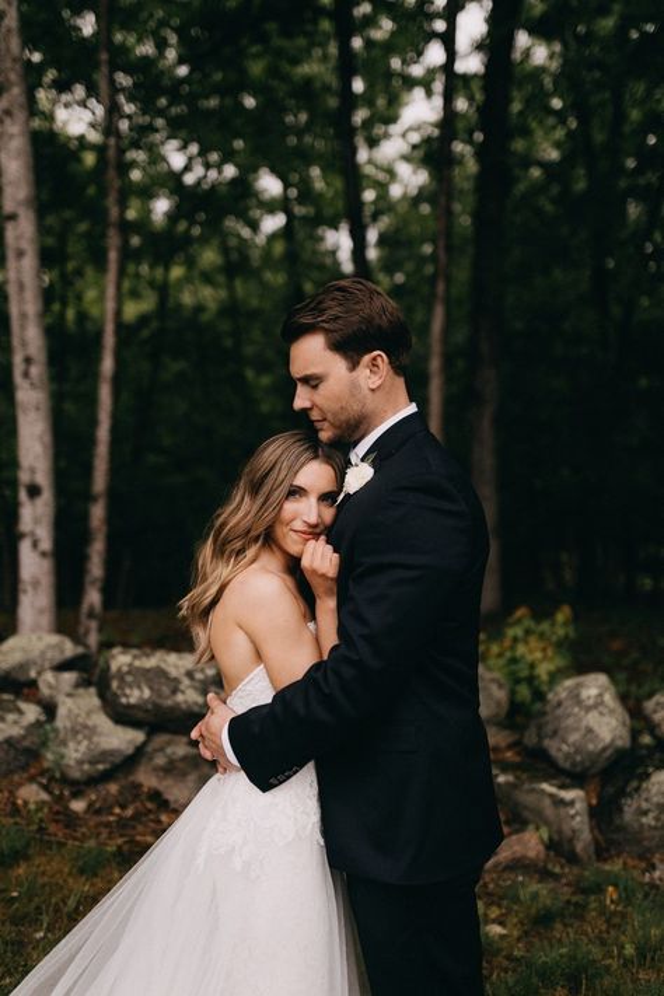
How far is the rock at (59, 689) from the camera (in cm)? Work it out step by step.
Opposite edges: (36, 682), (84, 682)
True size: about 33.3 cm
Apparent size = 84 - 36 = 48 px
Focal length: about 920 px
Distance from the camera = focal length * true size / apparent size = 920 * 33.3 / 48 = 638.2 cm
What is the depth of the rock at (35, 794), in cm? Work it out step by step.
Opposite edges: (15, 795), (50, 795)
True size: about 21.4 cm
Apparent size = 50 - 15 = 35 px
Distance from the camera = focal length * true size / apparent size = 920 * 21.4 / 35 = 562.5 cm
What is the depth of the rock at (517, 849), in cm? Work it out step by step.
Opposite edges: (486, 865), (546, 858)
True size: about 35.3 cm
Apparent size = sqrt((546 - 486)^2 + (865 - 858)^2) = 60 px
Distance from the camera = focal length * true size / apparent size = 920 * 35.3 / 60 = 541.3 cm
